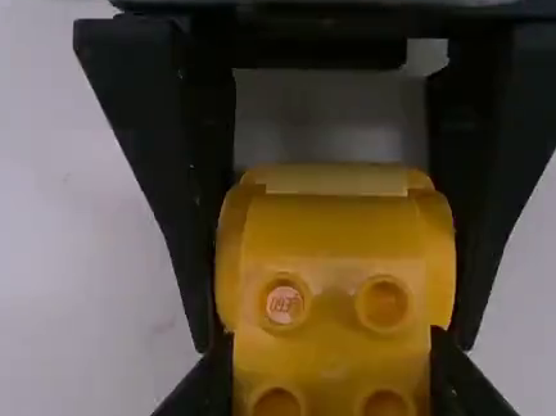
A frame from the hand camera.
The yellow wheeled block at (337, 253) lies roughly 2 cm from the fingertips.
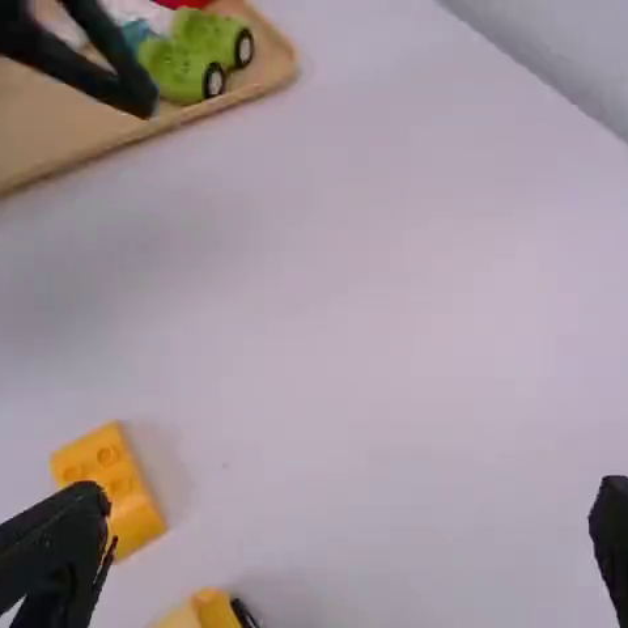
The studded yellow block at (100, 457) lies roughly 19 cm from the fingertips.
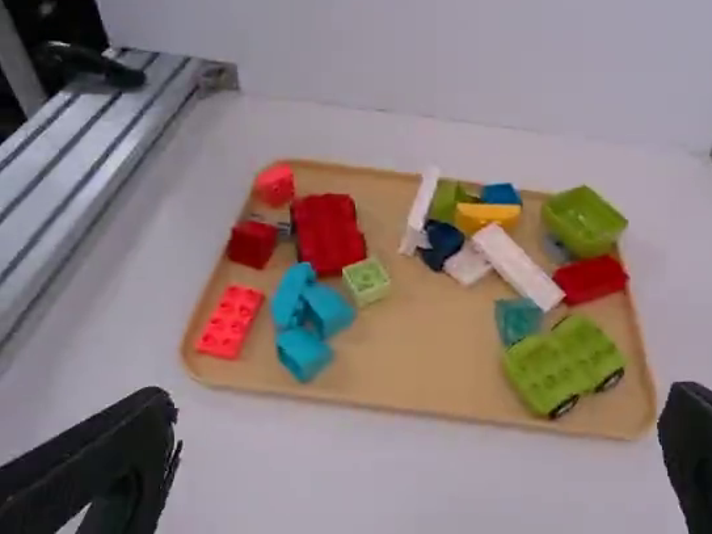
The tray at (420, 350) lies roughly 34 cm from the fingertips.
